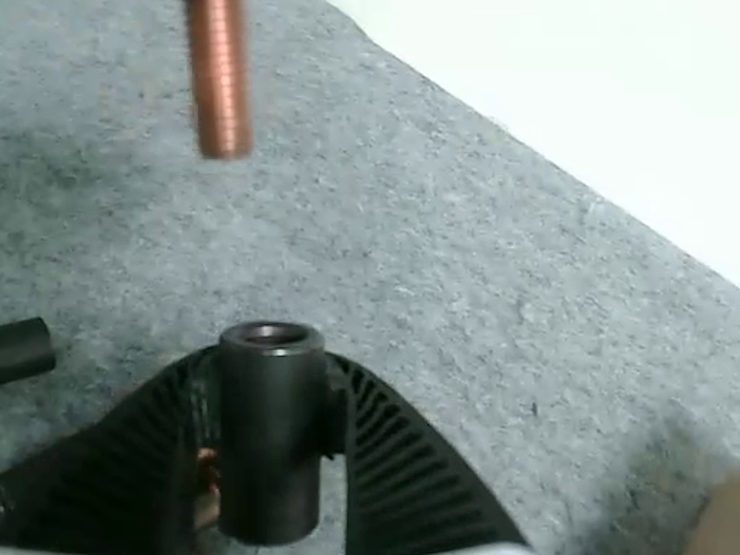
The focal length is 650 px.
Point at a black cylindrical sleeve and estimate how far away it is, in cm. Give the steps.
Position in the image: (271, 459)
Edges: (272, 323), (274, 544)
Apparent size = sqrt((274 - 272)**2 + (544 - 323)**2) = 221 px
Actual size ~ 3.8 cm
Depth = focal length * actual size / apparent size = 650 * 3.8 / 221 = 11.2 cm
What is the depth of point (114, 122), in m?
0.30
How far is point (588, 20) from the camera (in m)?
0.39
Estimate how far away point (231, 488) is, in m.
0.11
